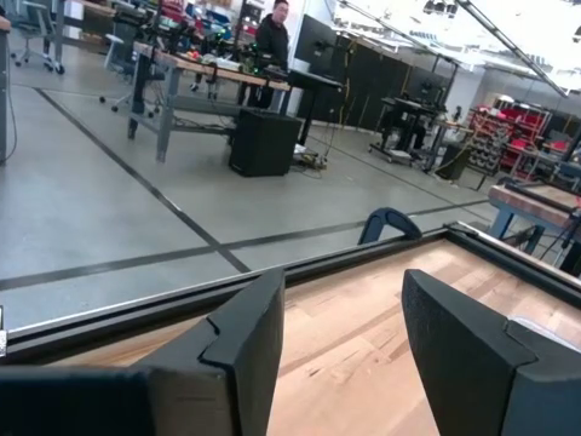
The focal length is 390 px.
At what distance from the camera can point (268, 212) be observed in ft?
9.567

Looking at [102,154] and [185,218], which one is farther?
[102,154]

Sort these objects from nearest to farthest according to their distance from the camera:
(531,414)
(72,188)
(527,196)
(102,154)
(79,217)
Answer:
(531,414) → (527,196) → (79,217) → (72,188) → (102,154)

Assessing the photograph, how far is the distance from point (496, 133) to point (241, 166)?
3.554m

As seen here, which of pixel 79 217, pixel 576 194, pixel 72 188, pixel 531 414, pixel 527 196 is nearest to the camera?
pixel 531 414

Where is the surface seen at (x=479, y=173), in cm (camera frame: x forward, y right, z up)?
(538.1, 268.2, 62.7)

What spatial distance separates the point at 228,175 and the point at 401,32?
3367 millimetres

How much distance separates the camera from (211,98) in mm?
3739

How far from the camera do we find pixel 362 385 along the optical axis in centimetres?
33.0

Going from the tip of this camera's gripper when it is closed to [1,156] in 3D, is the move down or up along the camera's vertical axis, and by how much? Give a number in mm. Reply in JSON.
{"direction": "up", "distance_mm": 417}

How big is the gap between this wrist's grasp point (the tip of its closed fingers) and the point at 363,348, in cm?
29.3

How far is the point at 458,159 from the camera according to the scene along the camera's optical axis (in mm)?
5120

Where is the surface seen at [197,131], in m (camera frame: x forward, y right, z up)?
(3.551, -0.816, 0.770)

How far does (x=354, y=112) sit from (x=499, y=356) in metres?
5.664

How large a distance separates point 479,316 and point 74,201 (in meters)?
2.645

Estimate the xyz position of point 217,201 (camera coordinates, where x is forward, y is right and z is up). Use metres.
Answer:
(2.879, -0.523, 0.118)

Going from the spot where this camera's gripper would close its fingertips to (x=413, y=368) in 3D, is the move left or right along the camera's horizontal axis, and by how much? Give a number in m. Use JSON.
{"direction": "right", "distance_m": 0.101}

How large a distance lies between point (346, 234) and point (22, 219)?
1984 millimetres

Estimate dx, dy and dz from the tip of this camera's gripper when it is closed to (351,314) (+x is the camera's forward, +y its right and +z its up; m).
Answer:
(0.315, 0.050, -0.085)

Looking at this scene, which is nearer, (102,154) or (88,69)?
(102,154)

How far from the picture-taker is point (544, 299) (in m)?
0.606

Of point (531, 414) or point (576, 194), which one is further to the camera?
point (576, 194)

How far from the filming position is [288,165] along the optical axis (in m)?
3.781

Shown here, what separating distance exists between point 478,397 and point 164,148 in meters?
3.553

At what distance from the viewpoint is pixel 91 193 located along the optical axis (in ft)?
8.289

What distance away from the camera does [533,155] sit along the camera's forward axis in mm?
4873

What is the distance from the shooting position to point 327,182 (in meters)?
4.030
